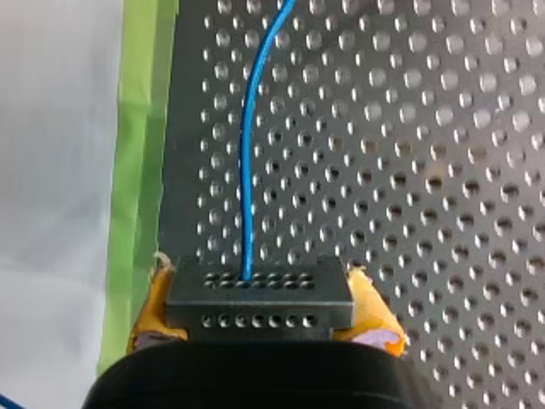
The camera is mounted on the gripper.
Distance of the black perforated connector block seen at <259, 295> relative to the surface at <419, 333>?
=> ~24.5 centimetres
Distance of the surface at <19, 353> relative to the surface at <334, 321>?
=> ~43.5 centimetres
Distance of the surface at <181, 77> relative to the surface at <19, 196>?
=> ~19.0 centimetres
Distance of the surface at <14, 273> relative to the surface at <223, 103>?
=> ~25.5 centimetres
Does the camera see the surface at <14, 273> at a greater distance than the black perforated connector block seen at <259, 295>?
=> Yes
